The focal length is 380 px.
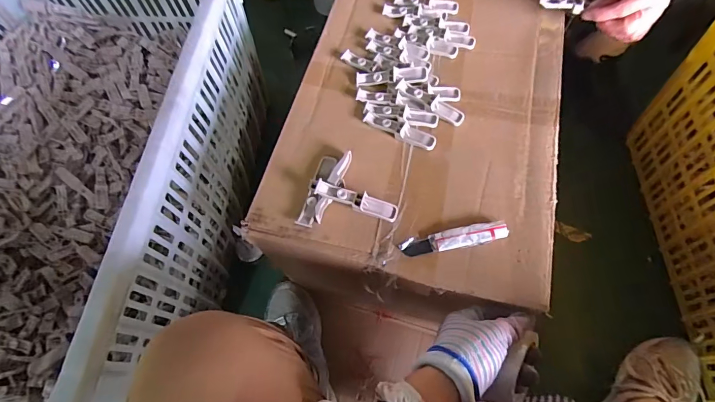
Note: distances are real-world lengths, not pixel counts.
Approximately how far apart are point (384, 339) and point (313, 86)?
45.5 centimetres

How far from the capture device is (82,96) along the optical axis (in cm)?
74.2

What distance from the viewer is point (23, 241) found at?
64.8 centimetres

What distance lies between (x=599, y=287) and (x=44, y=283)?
110.6cm

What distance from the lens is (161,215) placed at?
1.575 ft

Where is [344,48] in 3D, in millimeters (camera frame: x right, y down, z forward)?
(-19, -229, 573)

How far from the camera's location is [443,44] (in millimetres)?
562

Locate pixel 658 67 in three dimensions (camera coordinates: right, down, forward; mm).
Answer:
(595, -264, 754)

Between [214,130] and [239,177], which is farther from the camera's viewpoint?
[239,177]

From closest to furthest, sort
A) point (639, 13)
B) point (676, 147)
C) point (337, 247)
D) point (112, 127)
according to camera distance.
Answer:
point (337, 247) < point (639, 13) < point (676, 147) < point (112, 127)

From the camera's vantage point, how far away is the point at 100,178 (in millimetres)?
725

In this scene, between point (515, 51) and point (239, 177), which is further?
point (239, 177)

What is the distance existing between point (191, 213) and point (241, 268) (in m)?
0.239

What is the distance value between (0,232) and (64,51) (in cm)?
36.5

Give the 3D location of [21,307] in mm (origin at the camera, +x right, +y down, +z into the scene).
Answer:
(-525, 166, 597)

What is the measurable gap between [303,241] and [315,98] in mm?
211

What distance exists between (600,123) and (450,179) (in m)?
0.609

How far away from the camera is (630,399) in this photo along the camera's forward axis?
1.835 feet

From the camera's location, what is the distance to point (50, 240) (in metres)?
0.660

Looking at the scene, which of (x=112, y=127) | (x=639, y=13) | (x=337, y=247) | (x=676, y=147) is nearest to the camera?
(x=337, y=247)

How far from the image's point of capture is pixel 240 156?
726mm

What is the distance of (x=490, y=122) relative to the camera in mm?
503

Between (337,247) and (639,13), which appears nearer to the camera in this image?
(337,247)
